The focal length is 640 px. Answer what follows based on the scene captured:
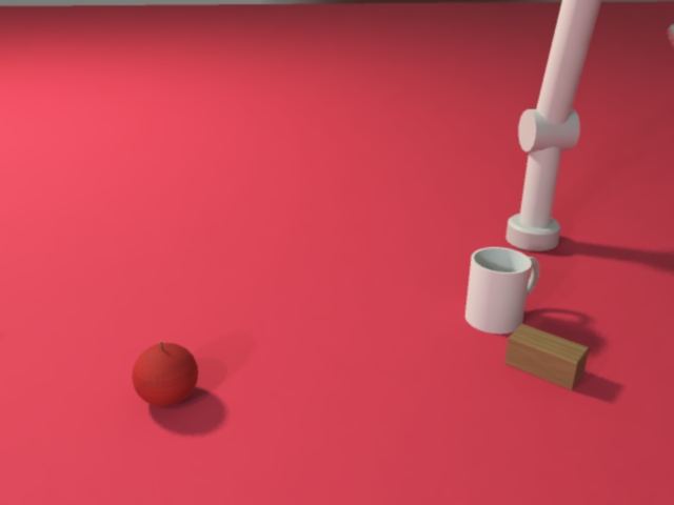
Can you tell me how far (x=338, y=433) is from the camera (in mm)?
608

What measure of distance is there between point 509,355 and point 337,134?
95.7 centimetres

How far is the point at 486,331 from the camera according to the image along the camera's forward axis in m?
0.77

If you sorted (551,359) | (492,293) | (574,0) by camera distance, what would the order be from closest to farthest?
(551,359), (492,293), (574,0)

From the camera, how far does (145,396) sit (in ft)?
2.02

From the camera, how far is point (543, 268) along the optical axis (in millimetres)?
915

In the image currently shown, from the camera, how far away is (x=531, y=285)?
0.81 meters

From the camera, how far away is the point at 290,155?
4.580 feet

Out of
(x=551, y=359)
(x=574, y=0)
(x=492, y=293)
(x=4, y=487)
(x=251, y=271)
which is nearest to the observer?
(x=4, y=487)

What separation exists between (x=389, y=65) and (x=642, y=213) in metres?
1.48

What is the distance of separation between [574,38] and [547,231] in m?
0.28

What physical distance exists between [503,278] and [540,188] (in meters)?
0.26

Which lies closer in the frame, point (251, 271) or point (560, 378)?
point (560, 378)

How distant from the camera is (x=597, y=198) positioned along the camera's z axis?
1.17 m

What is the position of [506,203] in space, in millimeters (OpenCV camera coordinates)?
(304, -88, 1142)

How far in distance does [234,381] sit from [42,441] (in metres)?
0.19

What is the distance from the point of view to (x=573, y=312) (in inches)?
31.75

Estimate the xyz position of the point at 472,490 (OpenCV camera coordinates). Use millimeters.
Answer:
(116, 204, 545)

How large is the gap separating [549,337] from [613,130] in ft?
3.52

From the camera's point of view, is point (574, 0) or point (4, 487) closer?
point (4, 487)

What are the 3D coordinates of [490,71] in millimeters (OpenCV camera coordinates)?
(556, -659, 2307)

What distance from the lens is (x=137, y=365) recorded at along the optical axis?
622 millimetres
